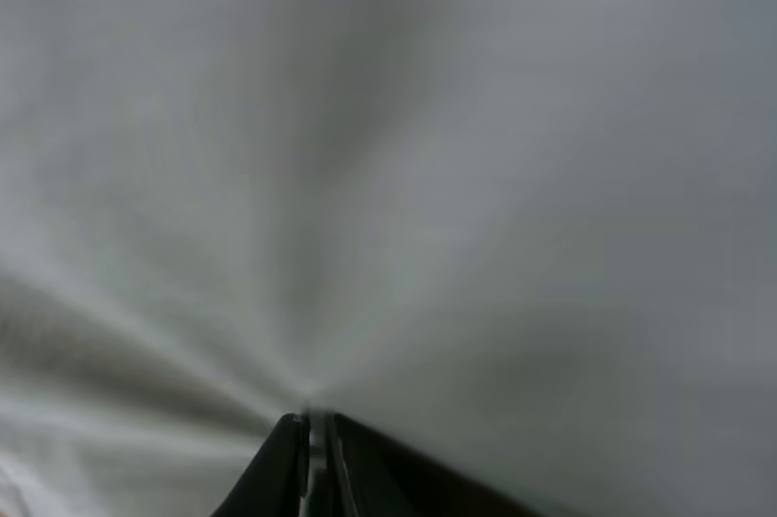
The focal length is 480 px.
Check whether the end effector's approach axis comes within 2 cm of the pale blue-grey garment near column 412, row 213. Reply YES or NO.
NO
